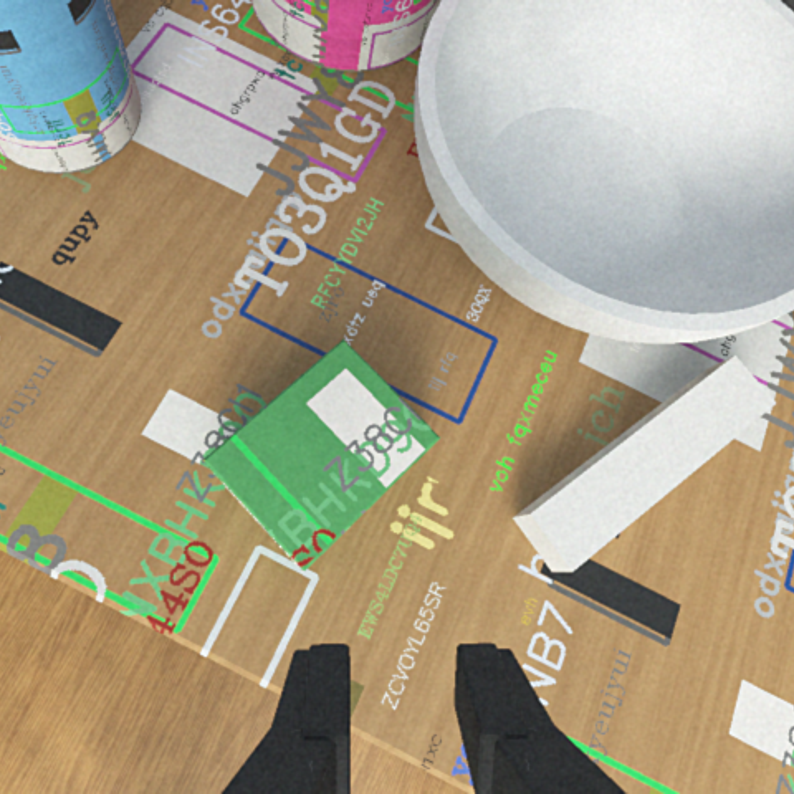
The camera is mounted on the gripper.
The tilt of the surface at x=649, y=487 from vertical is 90 degrees.
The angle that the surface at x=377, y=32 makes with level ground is 90 degrees.
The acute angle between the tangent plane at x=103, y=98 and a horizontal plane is 90 degrees.
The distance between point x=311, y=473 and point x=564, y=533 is 8 centimetres.
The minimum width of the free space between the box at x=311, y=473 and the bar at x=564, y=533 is 3 centimetres.
